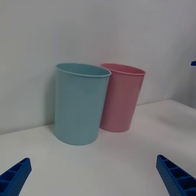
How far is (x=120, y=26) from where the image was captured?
26.07 inches

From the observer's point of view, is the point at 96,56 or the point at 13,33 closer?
the point at 13,33

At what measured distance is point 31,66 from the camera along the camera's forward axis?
1.654 ft

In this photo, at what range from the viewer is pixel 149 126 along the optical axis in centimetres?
68.6

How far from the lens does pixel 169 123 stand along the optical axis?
2.418 ft

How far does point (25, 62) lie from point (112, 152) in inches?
14.41

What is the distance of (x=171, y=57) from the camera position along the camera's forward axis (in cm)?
92.1

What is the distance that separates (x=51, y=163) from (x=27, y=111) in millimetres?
205

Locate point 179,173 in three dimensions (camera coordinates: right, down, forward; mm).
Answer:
(62, 57, 123)

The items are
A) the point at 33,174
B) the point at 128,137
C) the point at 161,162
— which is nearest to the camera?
the point at 161,162

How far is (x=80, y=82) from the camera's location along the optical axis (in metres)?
0.438

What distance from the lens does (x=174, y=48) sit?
2.982 ft

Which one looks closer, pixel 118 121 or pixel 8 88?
pixel 8 88

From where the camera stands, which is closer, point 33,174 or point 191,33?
point 33,174

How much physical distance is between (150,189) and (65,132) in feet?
0.897

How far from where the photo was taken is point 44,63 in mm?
524

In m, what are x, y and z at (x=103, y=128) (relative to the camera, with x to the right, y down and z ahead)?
(0.020, 0.113, 0.620)

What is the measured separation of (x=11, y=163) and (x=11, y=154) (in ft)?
0.115

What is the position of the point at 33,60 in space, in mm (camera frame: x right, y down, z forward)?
(-190, -109, 502)

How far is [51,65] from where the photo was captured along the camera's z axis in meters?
0.538

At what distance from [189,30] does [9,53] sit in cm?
89.5

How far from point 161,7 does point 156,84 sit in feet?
1.176

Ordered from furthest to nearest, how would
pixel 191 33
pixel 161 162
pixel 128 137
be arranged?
pixel 191 33 > pixel 128 137 > pixel 161 162
